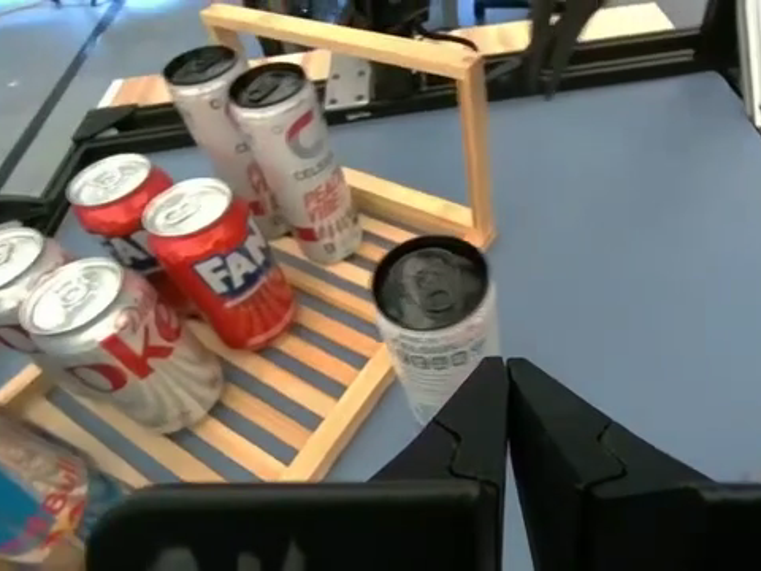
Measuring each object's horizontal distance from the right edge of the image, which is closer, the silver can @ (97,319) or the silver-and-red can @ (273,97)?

the silver-and-red can

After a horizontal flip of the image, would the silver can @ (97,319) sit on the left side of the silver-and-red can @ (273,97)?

no

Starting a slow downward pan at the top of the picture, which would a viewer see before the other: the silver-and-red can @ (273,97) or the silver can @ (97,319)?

the silver-and-red can

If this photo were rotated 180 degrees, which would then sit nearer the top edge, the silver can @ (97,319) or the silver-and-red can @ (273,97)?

the silver can

